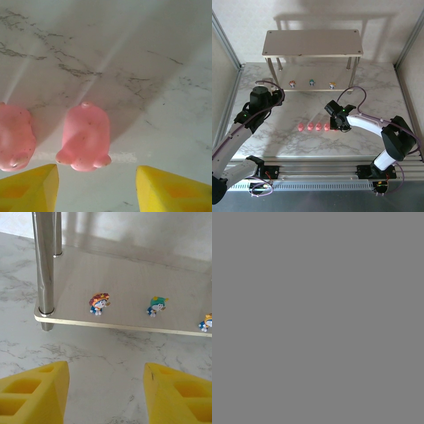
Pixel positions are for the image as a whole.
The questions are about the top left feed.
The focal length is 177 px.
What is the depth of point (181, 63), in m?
0.12
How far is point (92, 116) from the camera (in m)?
0.11
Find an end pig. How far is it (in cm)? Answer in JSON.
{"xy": [86, 138], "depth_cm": 10.7}
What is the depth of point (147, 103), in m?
0.12
